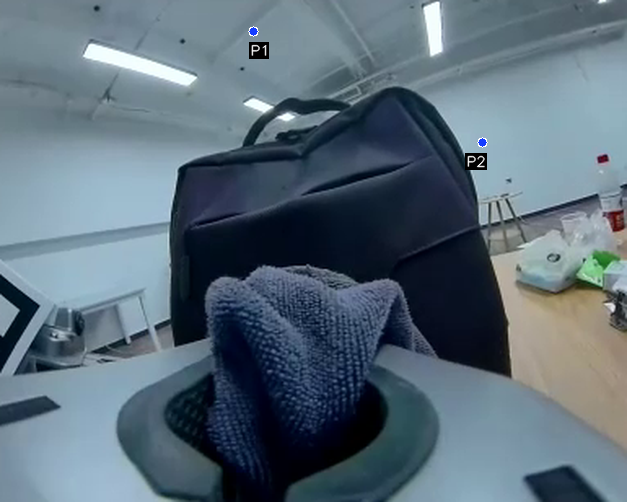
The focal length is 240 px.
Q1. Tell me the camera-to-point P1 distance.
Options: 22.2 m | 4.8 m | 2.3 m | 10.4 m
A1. 2.3 m

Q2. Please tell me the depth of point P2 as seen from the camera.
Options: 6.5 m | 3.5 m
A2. 3.5 m

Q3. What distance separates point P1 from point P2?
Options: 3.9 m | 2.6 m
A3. 3.9 m

